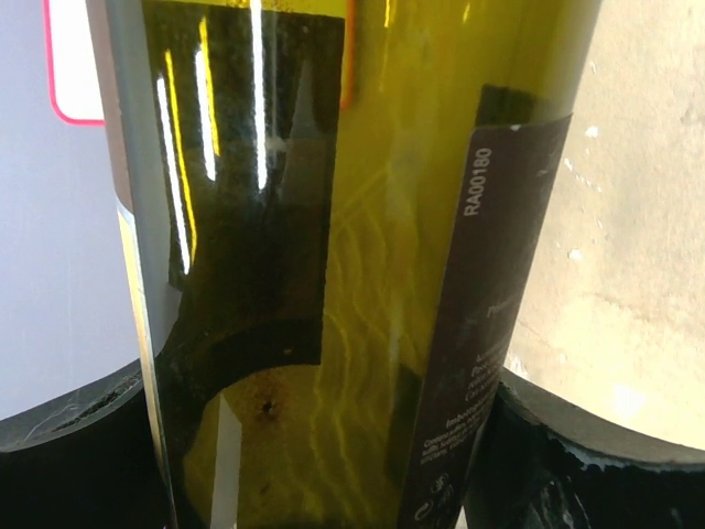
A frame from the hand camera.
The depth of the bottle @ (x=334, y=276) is 2.4 in.
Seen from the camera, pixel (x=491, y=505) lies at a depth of 3.9 in.
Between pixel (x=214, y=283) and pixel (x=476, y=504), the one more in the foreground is pixel (x=214, y=283).
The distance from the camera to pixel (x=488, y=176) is 2.2 in.
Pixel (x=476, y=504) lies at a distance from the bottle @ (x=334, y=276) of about 3.0 in.
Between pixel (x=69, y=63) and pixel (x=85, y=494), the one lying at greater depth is pixel (x=69, y=63).
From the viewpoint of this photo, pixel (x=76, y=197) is 21.6 in away.
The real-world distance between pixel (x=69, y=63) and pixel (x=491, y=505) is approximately 20.5 in.
